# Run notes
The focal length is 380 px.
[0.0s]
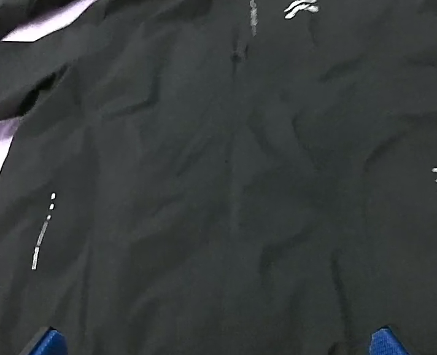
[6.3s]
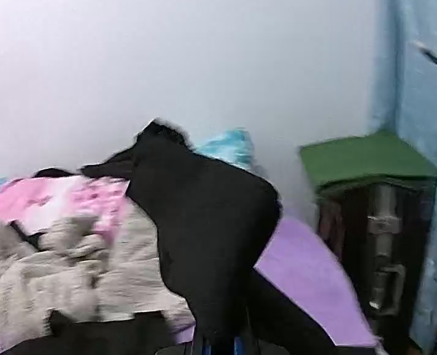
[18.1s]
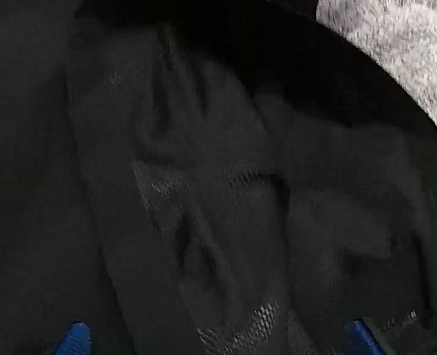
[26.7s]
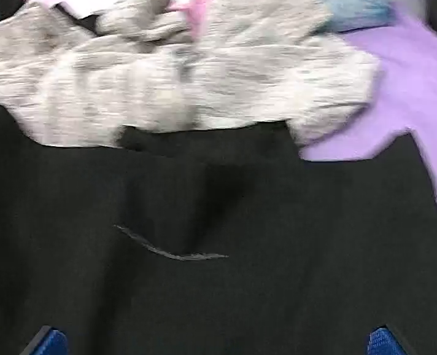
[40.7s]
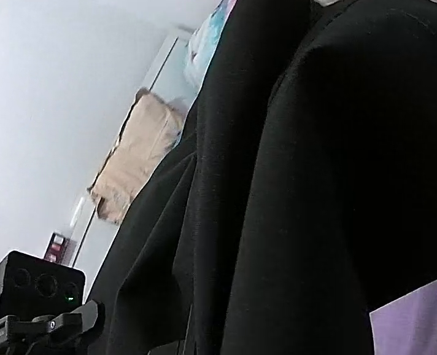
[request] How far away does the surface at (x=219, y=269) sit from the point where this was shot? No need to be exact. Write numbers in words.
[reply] eighty-two millimetres
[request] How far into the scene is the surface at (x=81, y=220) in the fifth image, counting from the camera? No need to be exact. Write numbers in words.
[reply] one thousand six hundred eighty-two millimetres
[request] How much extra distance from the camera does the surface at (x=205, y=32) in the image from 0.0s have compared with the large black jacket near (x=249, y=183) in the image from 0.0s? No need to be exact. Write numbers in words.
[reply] one hundred forty-six millimetres
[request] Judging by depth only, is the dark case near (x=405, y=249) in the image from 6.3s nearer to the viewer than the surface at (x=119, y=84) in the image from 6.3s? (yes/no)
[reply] yes
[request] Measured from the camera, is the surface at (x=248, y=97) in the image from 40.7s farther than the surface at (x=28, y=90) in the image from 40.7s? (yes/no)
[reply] no
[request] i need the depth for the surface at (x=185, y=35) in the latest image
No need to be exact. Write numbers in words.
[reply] two thousand seventeen millimetres
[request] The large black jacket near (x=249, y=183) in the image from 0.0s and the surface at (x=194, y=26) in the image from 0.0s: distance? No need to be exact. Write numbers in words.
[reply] two hundred seventy-six millimetres
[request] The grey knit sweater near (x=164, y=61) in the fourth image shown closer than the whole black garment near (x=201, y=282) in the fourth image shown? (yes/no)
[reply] no
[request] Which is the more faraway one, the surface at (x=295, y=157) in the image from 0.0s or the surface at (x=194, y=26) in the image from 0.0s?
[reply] the surface at (x=194, y=26) in the image from 0.0s
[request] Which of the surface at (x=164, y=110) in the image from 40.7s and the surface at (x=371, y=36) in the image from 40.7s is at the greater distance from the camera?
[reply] the surface at (x=164, y=110) in the image from 40.7s
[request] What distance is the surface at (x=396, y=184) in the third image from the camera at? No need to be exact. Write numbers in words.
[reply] two hundred twelve millimetres
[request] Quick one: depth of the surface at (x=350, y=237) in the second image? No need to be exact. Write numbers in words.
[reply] eight hundred seventy-nine millimetres
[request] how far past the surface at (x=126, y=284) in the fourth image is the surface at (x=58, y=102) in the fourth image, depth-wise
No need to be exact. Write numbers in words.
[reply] one hundred seventeen millimetres
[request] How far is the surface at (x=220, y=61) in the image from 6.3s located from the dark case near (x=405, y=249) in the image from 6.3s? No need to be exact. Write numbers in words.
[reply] eight hundred three millimetres
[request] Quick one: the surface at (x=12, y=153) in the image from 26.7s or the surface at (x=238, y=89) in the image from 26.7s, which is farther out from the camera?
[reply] the surface at (x=238, y=89) in the image from 26.7s
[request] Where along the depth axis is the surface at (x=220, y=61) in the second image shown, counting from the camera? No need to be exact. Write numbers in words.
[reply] one thousand two hundred five millimetres
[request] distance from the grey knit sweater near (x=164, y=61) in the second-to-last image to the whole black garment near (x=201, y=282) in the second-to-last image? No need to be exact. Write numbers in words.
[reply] two hundred eighty-two millimetres
